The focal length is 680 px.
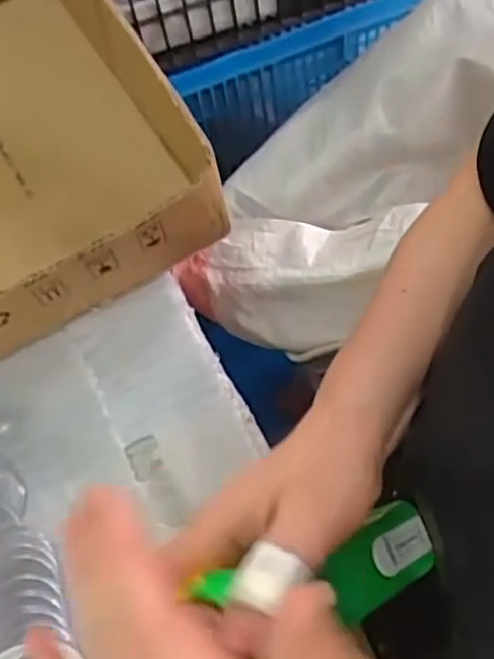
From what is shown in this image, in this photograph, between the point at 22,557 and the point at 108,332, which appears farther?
the point at 108,332

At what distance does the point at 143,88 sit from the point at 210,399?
21.0 centimetres

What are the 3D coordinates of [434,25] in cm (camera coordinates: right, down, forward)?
(20.5, -32.7, 74.8)

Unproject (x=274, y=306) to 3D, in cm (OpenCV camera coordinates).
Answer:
(3.0, -2.1, 69.4)

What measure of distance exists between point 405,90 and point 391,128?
4.1 centimetres

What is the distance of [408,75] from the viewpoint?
73.7cm

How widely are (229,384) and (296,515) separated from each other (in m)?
0.164

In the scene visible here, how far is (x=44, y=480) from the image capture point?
0.409m

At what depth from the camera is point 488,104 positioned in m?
0.737

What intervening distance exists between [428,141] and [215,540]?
2.016 ft

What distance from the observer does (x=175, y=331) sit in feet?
1.475

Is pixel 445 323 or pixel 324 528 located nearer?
pixel 324 528

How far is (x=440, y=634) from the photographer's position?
1.157 ft

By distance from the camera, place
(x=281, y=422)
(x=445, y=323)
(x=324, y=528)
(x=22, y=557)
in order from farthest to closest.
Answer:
(x=281, y=422) > (x=22, y=557) > (x=445, y=323) > (x=324, y=528)

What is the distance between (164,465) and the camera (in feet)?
1.298

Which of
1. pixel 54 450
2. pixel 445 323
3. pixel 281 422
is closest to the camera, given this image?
pixel 445 323

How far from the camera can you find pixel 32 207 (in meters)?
0.498

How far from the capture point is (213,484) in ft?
1.289

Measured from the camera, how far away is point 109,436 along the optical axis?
0.411 m

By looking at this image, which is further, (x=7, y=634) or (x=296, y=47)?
(x=296, y=47)

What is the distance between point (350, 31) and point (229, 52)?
15.9 cm

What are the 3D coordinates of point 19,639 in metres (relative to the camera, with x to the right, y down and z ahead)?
(-0.116, 0.161, 0.359)

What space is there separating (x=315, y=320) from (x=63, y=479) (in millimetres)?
354
